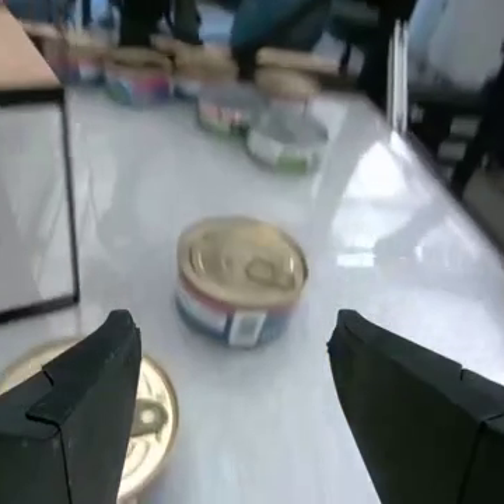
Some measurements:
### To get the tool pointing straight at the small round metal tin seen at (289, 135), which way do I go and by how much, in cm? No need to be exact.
right by 10 cm and up by 1 cm

